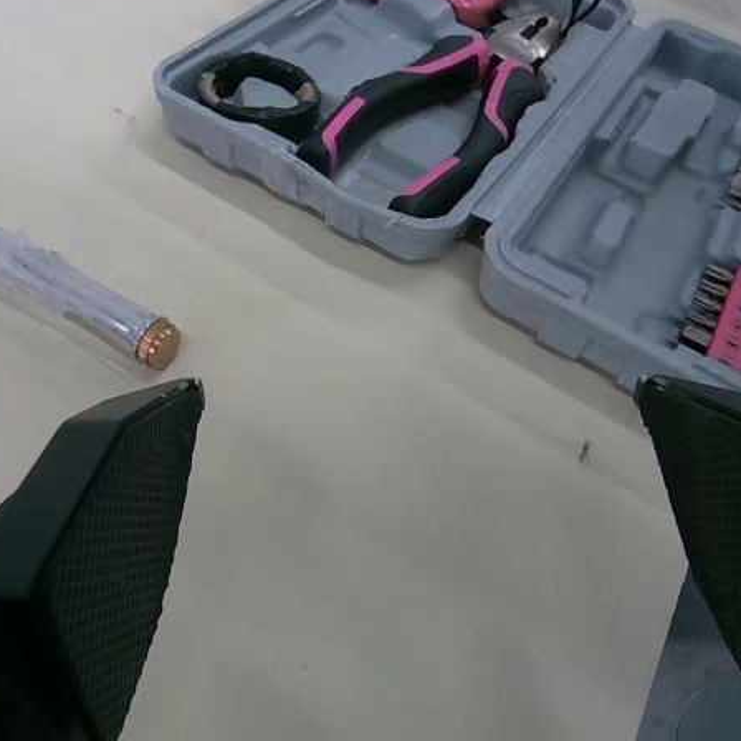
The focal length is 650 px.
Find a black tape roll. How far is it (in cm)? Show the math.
Location: (220, 78)
Endpoints: (201, 70), (318, 111)
Apparent size = sqrt((318 - 201)^2 + (111 - 70)^2) = 124 px
Actual size: about 4.4 cm
Depth = focal length * actual size / apparent size = 650 * 4.4 / 124 = 23.1 cm
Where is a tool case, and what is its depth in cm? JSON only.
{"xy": [602, 210], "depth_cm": 21.8}
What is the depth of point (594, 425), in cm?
17.8
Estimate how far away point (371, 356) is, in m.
0.183
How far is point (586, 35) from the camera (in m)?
0.284
